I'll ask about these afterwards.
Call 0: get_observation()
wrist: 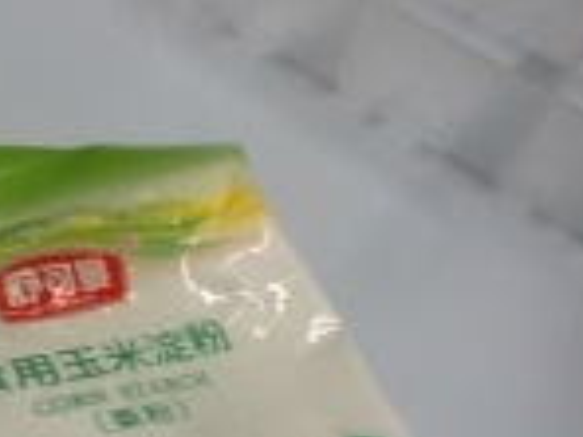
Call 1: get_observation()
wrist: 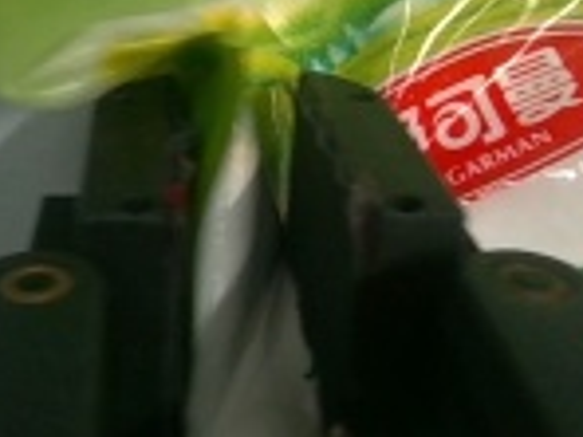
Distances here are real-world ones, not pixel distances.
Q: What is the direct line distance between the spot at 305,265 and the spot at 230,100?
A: 2.0 cm
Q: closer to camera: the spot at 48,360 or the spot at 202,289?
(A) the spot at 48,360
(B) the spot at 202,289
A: A
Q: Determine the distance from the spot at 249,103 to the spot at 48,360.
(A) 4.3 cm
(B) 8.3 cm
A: A
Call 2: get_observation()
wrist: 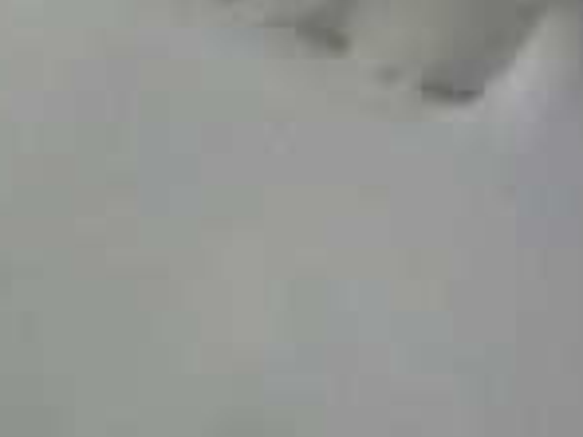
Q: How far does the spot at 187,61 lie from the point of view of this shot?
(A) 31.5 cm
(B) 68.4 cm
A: A
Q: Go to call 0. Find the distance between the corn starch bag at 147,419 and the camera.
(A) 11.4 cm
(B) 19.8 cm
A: B
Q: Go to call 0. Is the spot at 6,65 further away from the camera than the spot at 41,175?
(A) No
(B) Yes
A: B
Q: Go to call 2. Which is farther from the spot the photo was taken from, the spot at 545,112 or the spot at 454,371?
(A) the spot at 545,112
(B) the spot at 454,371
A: A
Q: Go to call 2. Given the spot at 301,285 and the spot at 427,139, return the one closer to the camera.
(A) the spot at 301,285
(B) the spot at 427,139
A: A
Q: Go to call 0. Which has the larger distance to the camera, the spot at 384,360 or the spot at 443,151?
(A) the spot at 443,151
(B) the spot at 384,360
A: A
